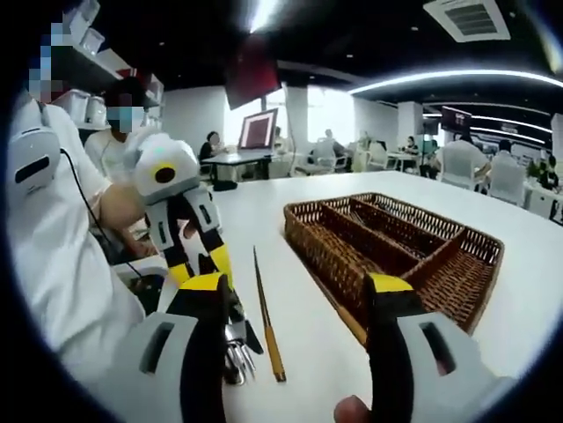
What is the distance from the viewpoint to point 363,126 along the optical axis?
4.60 m

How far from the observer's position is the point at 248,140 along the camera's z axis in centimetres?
103.2

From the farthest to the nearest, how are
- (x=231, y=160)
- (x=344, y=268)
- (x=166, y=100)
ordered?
1. (x=166, y=100)
2. (x=231, y=160)
3. (x=344, y=268)

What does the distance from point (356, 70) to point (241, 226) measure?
442.5cm

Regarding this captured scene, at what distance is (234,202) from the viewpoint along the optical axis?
54.4 centimetres

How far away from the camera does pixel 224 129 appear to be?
138.53 inches

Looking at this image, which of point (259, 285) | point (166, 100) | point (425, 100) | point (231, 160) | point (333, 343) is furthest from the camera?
point (425, 100)

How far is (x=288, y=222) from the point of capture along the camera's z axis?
1.059ft

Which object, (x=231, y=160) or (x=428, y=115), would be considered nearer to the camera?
(x=231, y=160)

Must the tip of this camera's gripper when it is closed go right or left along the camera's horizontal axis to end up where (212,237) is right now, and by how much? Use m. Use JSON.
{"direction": "left", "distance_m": 0.094}

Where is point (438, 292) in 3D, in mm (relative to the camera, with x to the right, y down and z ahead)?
(182, 118, 156)

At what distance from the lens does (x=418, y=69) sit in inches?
98.53

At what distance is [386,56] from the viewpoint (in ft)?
8.18

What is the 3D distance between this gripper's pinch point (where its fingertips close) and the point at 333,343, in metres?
0.08

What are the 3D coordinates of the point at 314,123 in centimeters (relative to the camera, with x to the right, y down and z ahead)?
(52.1, -172.6, 415.3)

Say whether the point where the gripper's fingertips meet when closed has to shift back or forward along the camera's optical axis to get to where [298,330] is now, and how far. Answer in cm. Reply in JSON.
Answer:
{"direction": "forward", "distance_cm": 2.0}

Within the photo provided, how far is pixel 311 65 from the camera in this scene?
3.36 m

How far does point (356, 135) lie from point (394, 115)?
1.80 metres

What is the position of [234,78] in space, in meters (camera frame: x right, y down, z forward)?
(-0.355, -0.724, 0.940)

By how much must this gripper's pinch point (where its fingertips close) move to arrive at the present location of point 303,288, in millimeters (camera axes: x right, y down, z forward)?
(3, 56, 81)

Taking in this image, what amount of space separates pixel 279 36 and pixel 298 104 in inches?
69.00

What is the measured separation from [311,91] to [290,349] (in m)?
4.70

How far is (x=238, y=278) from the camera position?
8.83 inches

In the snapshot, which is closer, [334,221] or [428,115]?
[334,221]

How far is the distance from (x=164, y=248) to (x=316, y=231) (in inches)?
10.32

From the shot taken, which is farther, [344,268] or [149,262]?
[149,262]

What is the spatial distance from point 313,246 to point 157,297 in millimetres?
382
